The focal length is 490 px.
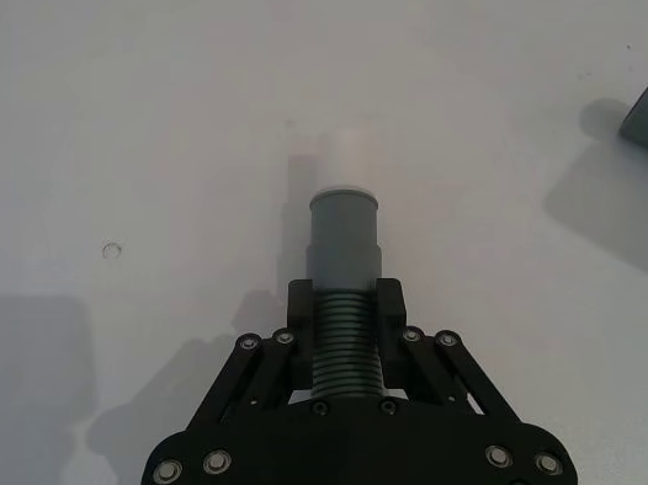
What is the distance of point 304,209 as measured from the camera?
20.5cm

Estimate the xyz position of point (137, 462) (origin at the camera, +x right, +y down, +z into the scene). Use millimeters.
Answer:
(-61, 72, 158)

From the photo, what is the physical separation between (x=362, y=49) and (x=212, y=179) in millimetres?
109

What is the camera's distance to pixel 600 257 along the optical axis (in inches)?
7.89

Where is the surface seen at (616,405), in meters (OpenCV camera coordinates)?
(0.105, 0.058, 0.171)

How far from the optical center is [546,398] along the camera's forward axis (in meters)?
0.170

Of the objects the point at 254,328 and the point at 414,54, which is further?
the point at 414,54

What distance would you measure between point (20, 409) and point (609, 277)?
0.225m

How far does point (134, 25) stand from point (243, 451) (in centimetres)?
23.3

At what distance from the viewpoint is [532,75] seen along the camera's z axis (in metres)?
0.250

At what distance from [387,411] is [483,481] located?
25mm

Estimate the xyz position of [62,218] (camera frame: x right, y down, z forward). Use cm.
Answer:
(-10.6, -1.0, 19.5)

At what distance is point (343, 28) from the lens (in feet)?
0.849

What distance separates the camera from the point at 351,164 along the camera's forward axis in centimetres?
19.2

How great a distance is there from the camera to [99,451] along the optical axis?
0.520 ft

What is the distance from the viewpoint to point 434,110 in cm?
23.4

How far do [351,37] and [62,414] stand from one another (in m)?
0.217

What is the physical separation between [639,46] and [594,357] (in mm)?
191

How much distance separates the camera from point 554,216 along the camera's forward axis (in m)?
0.209

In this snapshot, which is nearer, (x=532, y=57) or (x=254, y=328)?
(x=254, y=328)

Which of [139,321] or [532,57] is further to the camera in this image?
[532,57]
